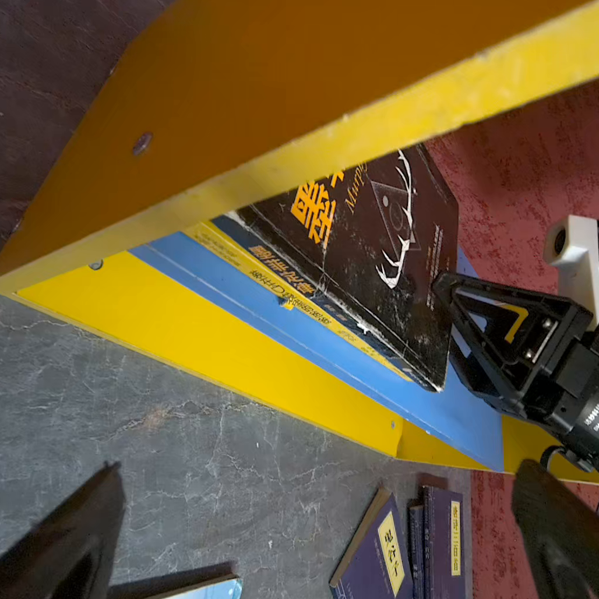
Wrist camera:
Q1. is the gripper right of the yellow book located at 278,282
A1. yes

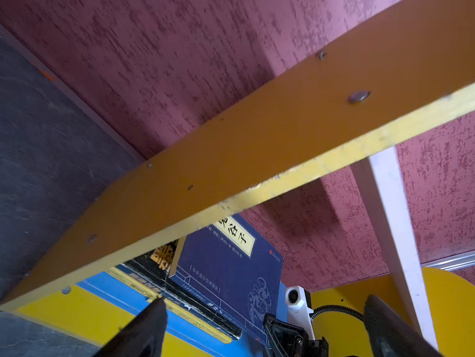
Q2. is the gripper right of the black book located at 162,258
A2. yes

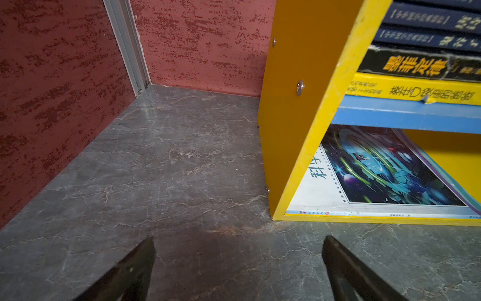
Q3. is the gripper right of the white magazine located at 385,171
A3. no

